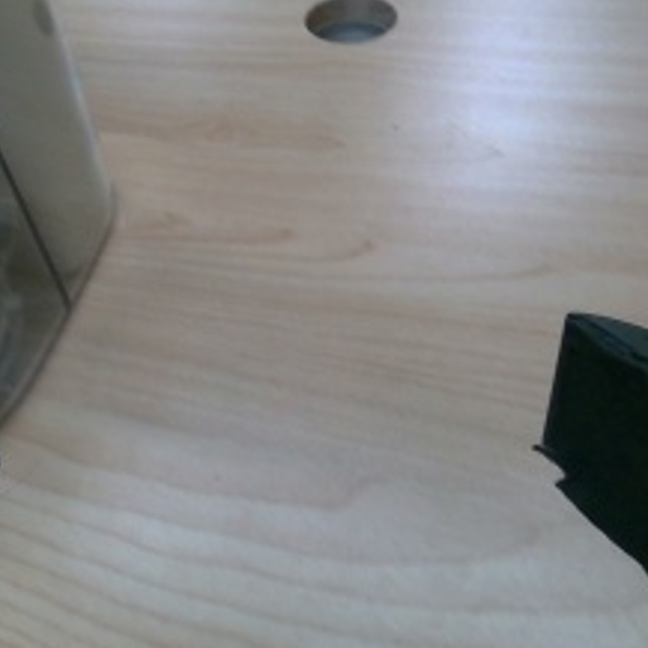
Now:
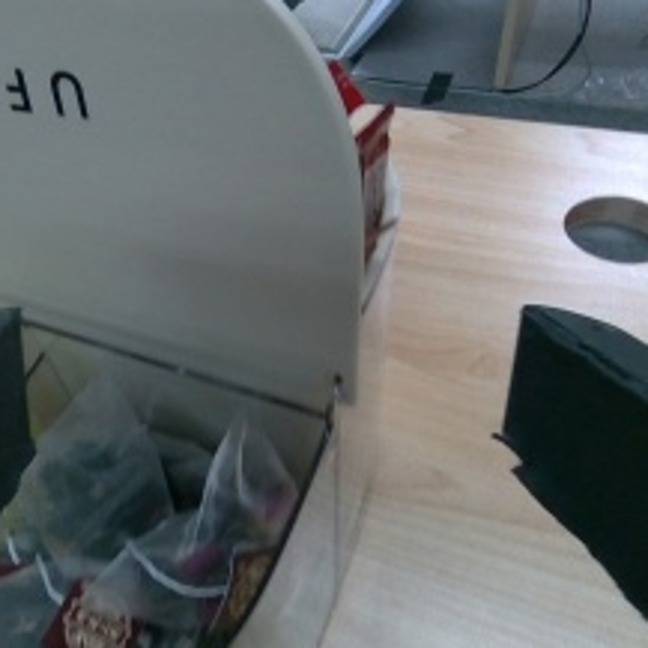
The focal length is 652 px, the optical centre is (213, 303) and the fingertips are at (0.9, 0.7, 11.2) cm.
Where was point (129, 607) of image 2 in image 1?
out of view
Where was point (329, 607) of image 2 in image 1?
[60, 325]
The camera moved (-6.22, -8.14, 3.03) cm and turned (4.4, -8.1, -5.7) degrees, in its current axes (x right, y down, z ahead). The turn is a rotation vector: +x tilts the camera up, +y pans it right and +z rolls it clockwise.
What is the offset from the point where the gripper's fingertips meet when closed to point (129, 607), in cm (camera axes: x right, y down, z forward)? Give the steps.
Same point in image 1: out of view, so can't triangulate
Depth ≈ 14.6 cm
Right of the camera = (x − centre x) × depth ÷ focal length = (129 − 213) × 14.6 ÷ 652 = -1.9 cm
Down from the camera = (y − centre y) × depth ÷ focal length = (607 − 303) × 14.6 ÷ 652 = 6.8 cm
Offset = (right, down, depth) − fingertips = (-1.9, 6.8, 14.6) − (0.9, 0.7, 11.2) = (-2.8, 6.1, 3.4) cm
Between the fingers? no
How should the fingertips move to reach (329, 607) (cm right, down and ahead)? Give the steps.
Same point in image 1: (60, 325)
Lens distortion: small
Without the rotation = (60, 325) rotated by (-4.4, 8.1, 5.7) degrees = (150, 364)
Disparity in y = 364 − 607 = -243 px
Pixels from centre = 364 − 303 = 61 px
Depth = (focal length × move down − pixels from centre × move ahead) ÷ disparity = (652 × (-8.14) − 61 × 3.03) ÷ (-243) = (-5307.28 − 184.83) ÷ (-243) = -5492.11 ÷ (-243) = 22.6 cm
Right of the camera = (x − centre x) × depth ÷ focal length = (329 − 213) × 22.6 ÷ 652 = 4.0 cm
Down from the camera = (y − centre y) × depth ÷ focal length = (607 − 303) × 22.6 ÷ 652 = 10.5 cm
Offset = (right, down, depth) − fingertips = (4.0, 10.5, 22.6) − (0.9, 0.7, 11.2) = (3.1, 9.8, 11.4) cm
Between the fingers? no
